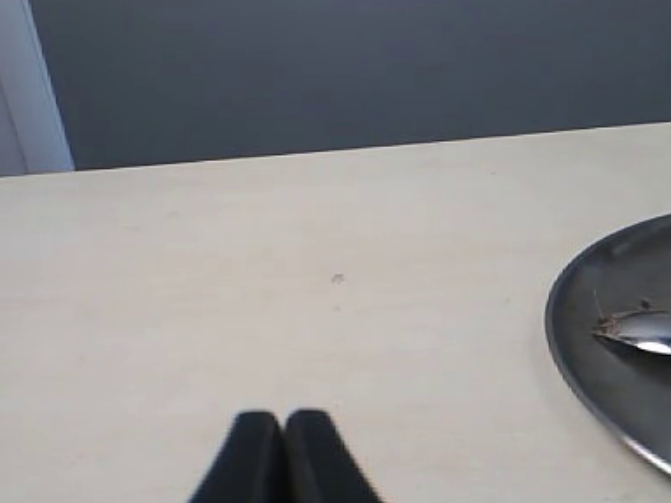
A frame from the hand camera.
Estimate the distance between the camera and pixel column 200, row 192. Answer in millimetres.
Answer: 670 millimeters
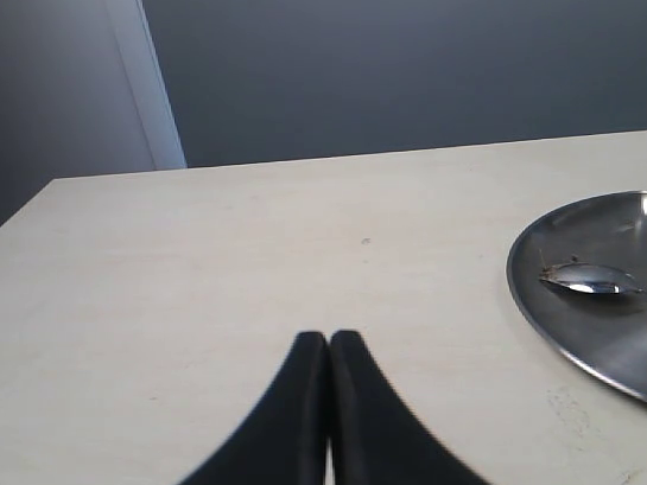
Estimate the distance between the camera and pixel column 178, row 464. Answer in millimetres.
Answer: 348 millimeters
